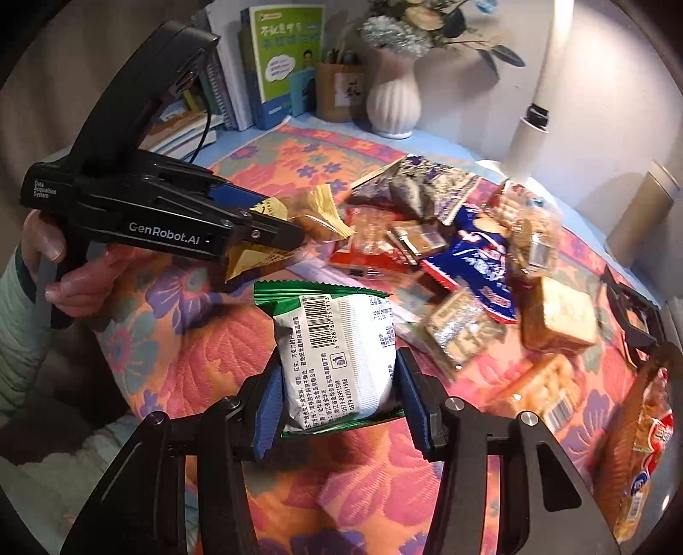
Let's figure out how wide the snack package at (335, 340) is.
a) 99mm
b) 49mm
b

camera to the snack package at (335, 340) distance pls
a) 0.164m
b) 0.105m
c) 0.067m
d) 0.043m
b

